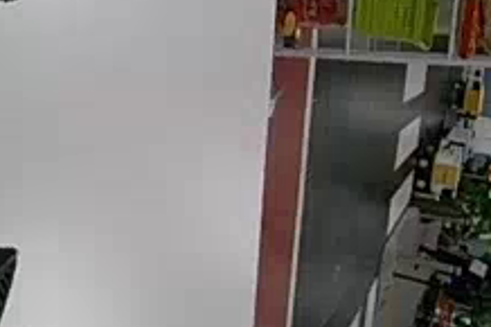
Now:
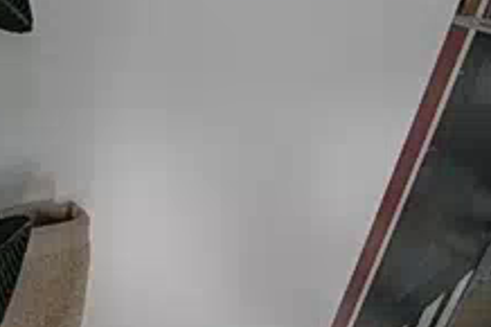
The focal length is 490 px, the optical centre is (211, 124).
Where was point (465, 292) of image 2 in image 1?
[377, 301]
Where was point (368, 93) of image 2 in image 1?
[216, 122]
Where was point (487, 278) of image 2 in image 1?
[392, 282]
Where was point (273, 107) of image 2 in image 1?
[126, 150]
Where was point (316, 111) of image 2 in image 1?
[170, 147]
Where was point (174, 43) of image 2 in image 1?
[7, 105]
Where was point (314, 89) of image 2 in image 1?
[162, 126]
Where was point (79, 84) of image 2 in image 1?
out of view
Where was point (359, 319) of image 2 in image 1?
out of view
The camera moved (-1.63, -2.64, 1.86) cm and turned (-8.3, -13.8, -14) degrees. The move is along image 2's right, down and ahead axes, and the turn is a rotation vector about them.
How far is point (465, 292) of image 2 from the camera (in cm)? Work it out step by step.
Match in image 1: (377, 301)
Lens distortion: small
With the camera's turn undone = (377, 301) rotated by (8.3, 13.8, 14) degrees = (465, 290)
Disparity in y = 290 − 292 = -2 px, too small to triangulate
Depth by eye ≈ 591.2 cm
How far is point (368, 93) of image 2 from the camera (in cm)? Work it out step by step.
Match in image 1: (216, 122)
Lens distortion: small
With the camera's turn undone = (216, 122) rotated by (8.3, 13.8, 14) degrees = (346, 66)
Disparity in y = 66 − 93 = -27 px
Pixels from centre = 66 − 124 = -58 px
Depth = (focal length × move down − pixels from centre × move ahead) ÷ disparity = (490 × (-2.64) − (-58) × 1.86) ÷ (-27) = (-1293.6 − (-107.88)) ÷ (-27) = -1185.72 ÷ (-27) = 43.9 cm
